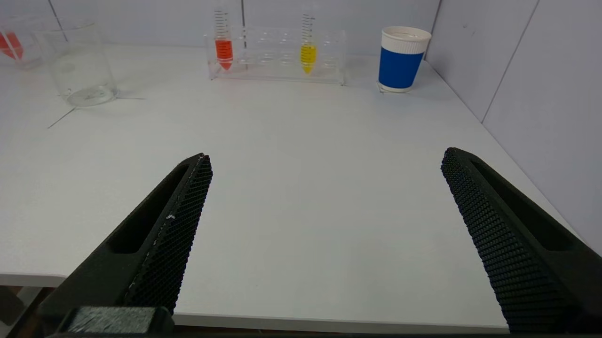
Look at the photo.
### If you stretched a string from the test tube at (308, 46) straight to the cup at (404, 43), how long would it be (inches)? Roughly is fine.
6 in.

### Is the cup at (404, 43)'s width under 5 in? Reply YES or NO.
YES.

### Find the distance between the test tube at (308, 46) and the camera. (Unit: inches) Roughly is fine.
20 in.

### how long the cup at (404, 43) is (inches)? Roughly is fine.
4 in.

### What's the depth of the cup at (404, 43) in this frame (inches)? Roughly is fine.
18 in.

